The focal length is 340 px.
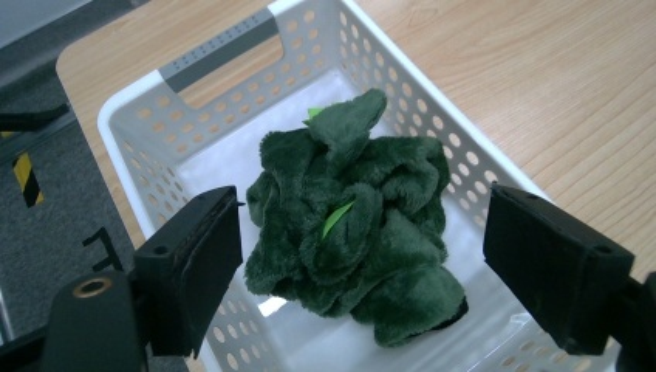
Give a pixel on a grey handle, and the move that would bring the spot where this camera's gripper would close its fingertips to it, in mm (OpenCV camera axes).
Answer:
(220, 50), offset (-77, -92, 95)

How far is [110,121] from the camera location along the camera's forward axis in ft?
0.643

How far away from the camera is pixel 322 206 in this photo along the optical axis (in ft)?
0.523

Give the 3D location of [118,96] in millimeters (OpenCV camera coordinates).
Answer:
(-126, -53, 200)

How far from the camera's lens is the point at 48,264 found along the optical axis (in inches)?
34.28

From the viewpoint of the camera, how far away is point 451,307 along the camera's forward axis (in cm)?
17.7

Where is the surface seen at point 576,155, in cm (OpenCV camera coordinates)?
(17.9, -2.2, 24.0)

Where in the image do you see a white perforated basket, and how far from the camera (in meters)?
(140, 99), 0.202 meters

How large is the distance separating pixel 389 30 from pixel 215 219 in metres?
0.266

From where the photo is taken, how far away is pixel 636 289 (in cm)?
6.5

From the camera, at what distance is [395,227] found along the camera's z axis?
0.178 metres

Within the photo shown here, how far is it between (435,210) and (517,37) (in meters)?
0.176

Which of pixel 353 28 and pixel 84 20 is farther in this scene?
pixel 84 20

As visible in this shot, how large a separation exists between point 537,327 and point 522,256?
14.7cm

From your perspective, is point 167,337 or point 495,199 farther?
point 495,199

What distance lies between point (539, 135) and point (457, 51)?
9.4 centimetres

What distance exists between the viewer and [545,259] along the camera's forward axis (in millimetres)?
76

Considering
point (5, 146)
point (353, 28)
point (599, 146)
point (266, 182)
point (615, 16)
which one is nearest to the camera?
point (266, 182)

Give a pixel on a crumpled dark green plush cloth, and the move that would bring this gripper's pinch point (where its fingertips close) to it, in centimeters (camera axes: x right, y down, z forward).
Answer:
(351, 222), offset (0.1, 0.9, 4.1)

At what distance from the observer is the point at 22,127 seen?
0.953 m
